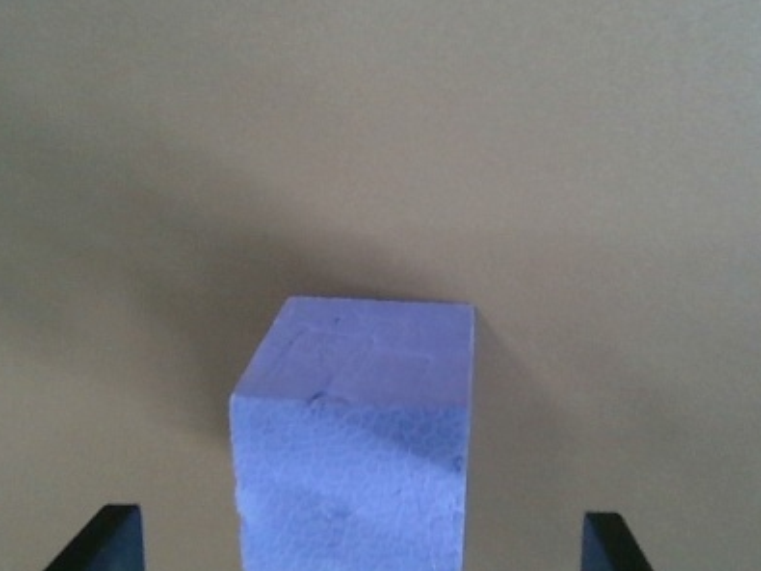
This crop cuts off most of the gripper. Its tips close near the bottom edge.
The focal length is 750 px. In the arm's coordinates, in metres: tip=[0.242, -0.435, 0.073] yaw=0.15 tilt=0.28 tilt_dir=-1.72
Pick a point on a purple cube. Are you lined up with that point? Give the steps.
Purple cube: at (351, 404)
Where the gripper would land: (374, 493)
Error right in the picture ≈ -0.004 m
Error up in the picture ≈ 0.025 m
Picture right, in the arm's axes = (cos(yaw), sin(yaw)) = (cos(0.15), sin(0.15)) = (0.989, 0.149)
Picture up, in the arm's axes = (-sin(yaw), cos(yaw)) = (-0.149, 0.989)
Move = error right × picture right + error up × picture up = -0.004 × (0.989, 0.149) + 0.025 × (-0.149, 0.989) = (-0.008, 0.024) m
Goal = tip + move = (0.242, -0.435) + (-0.008, 0.024) = (0.234, -0.411) m
Length of the move = √((-0.008)² + 0.024²) = 0.025 m
Lined up (within 0.02 m)? 0.025 ≥ 0.02, so no
